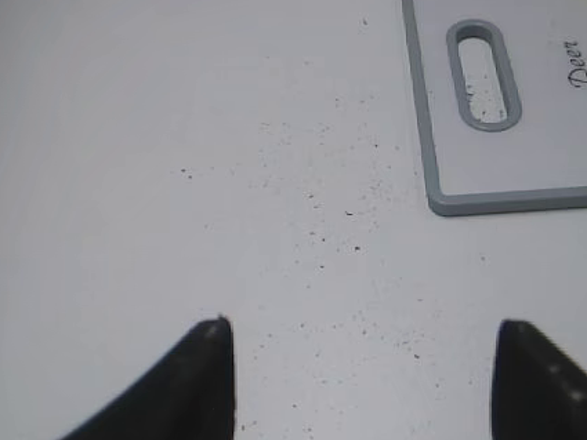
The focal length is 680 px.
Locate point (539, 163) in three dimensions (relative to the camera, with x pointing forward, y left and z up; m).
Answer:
(0.392, -0.146, 0.033)

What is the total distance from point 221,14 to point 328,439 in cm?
33.5

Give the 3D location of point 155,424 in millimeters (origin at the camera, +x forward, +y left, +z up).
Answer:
(87, 17, -25)

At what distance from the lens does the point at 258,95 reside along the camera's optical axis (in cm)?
46.4

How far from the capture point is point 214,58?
49.2cm

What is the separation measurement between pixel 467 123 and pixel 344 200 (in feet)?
0.308

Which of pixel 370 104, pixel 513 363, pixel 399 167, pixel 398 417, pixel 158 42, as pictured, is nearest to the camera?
pixel 513 363

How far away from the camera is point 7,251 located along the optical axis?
0.414 metres

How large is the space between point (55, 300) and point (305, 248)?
0.140 metres

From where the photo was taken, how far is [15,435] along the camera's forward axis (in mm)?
348

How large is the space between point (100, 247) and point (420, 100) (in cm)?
21.9

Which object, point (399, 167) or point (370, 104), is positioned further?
point (370, 104)

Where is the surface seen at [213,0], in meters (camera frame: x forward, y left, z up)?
(0.533, 0.063, 0.172)

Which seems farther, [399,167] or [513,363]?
[399,167]

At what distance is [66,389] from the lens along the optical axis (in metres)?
0.358

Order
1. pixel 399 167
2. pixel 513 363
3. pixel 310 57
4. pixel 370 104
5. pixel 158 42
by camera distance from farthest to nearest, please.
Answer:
pixel 158 42 → pixel 310 57 → pixel 370 104 → pixel 399 167 → pixel 513 363

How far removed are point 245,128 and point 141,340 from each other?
0.504 ft

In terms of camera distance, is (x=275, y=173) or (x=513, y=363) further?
(x=275, y=173)

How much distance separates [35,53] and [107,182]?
152 mm

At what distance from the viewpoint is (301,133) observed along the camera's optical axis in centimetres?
44.0

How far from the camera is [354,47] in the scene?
48.1 cm

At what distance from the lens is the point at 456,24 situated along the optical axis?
1.548ft

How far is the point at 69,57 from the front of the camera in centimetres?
51.3
